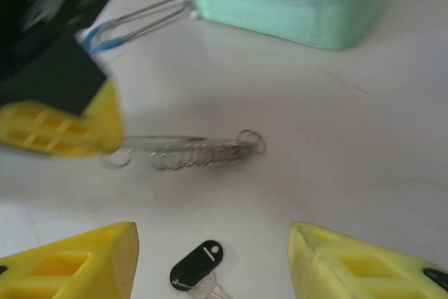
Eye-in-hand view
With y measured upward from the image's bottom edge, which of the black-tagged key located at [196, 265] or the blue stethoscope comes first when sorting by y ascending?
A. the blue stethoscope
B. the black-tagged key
B
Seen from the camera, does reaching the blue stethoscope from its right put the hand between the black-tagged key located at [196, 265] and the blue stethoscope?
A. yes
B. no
A
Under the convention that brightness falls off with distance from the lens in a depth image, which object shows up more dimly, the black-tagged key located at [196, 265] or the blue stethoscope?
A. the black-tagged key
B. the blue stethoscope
B
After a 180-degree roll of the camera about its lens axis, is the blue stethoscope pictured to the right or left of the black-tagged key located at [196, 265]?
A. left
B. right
B
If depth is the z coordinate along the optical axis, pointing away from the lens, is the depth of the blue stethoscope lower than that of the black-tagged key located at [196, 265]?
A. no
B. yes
A
